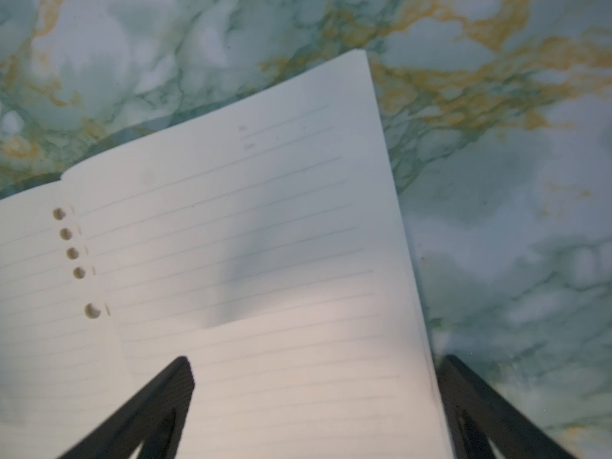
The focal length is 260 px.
Operator: camera-to-spot at pixel (106, 349) minus camera-to-spot at pixel (432, 140)? Answer in a sentence.
Robot: The front-to-back separation from the spot at pixel (432, 140) back to the spot at pixel (106, 349) is 4.6 cm.
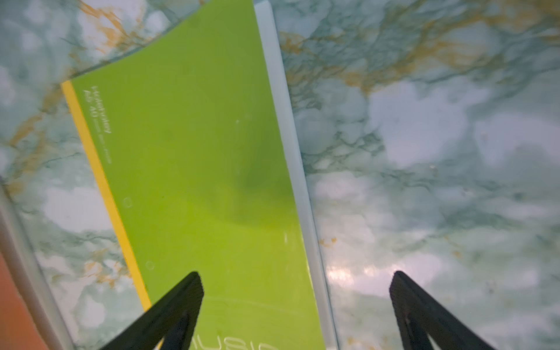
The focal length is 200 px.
Operator: camera-to-spot at pixel (120, 225) minus camera-to-spot at pixel (508, 40)? Answer in a sentence.
Robot: The front-to-back separation from the spot at pixel (508, 40) back to the spot at pixel (120, 225) is 5.8 cm.
